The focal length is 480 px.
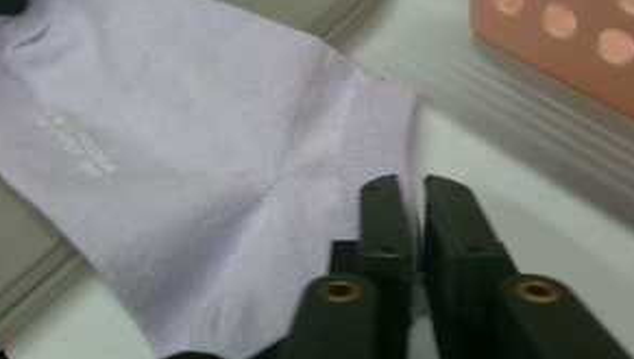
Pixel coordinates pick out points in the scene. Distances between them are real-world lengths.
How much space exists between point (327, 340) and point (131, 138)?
0.303ft

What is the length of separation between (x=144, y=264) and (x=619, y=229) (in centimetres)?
10.7

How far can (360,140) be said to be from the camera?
0.368 ft

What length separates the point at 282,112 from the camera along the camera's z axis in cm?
11.6

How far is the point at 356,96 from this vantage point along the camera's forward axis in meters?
0.124

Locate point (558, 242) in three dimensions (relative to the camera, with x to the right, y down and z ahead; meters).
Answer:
(0.057, 0.015, 0.106)

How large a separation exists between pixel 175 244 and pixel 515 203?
0.080 meters

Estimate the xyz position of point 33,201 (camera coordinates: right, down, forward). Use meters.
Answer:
(-0.072, 0.006, 0.129)

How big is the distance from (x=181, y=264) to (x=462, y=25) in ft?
0.355

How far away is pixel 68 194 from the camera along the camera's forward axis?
0.121 meters

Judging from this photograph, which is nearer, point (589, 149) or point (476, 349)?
point (476, 349)

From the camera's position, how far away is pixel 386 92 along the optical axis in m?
0.125

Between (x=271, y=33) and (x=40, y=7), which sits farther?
(x=40, y=7)

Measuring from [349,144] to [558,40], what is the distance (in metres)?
0.060

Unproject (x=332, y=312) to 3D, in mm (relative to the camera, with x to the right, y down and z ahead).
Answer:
(2, 17, 61)

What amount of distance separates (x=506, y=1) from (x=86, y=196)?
0.115m

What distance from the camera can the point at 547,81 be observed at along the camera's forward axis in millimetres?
128

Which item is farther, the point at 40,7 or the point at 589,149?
the point at 40,7

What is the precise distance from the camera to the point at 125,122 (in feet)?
0.438

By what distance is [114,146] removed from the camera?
129 millimetres

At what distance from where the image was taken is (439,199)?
3.29 inches

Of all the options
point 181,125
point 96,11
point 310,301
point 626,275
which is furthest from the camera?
point 96,11

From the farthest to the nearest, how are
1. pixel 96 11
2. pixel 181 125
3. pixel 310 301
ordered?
pixel 96 11 → pixel 181 125 → pixel 310 301
